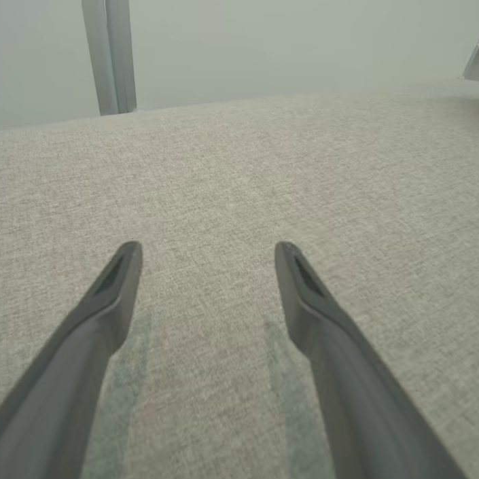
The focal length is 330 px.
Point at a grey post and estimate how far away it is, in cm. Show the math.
Position in the image: (111, 55)
Endpoints: (91, 57), (132, 55)
Span in pixels = sqrt((132 - 91)**2 + (57 - 55)**2) = 41 px
Real span ~ 6.8 cm
Distance from the camera = focal length * real span / span in pixels = 330 * 6.8 / 41 = 54.7 cm
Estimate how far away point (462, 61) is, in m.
0.89
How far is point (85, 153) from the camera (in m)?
0.22
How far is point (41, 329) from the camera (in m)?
0.12
